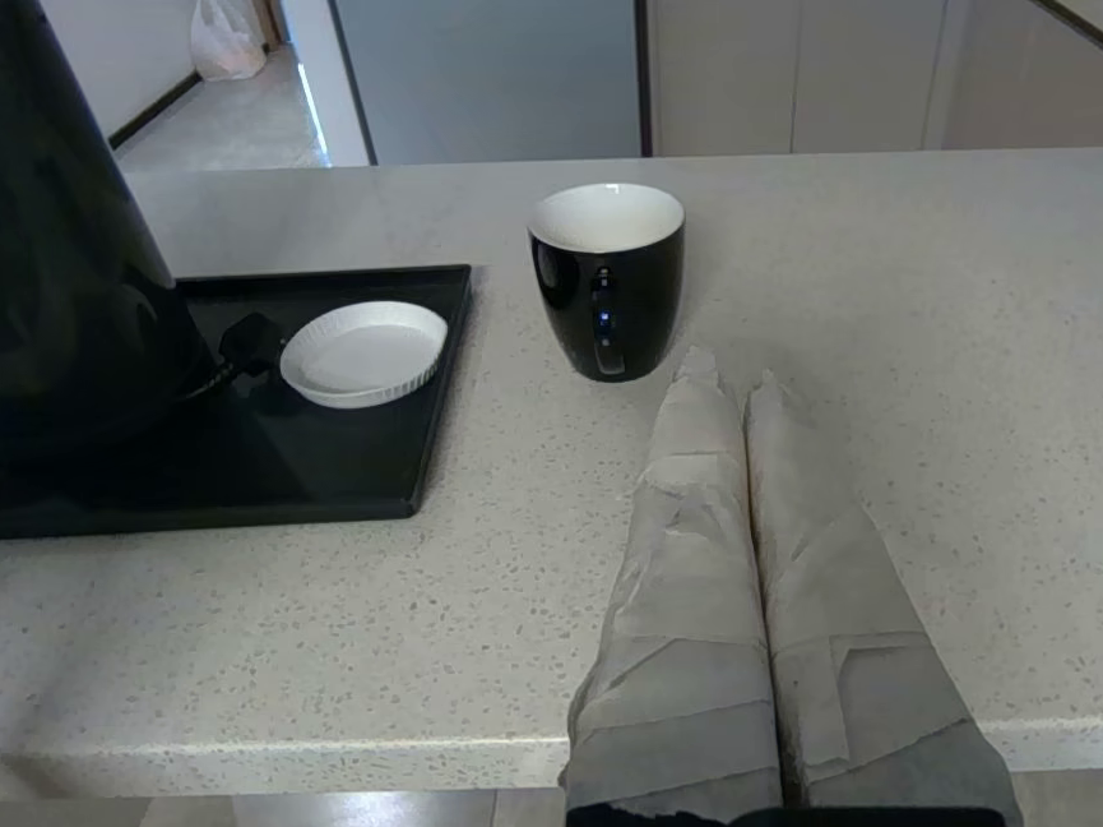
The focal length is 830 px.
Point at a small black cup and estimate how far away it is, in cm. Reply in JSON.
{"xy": [606, 227], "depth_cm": 50.2}
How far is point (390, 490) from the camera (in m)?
0.429
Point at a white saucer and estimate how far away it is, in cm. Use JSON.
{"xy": [362, 355], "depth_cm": 51.9}
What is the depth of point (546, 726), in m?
0.328
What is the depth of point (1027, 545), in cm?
39.8
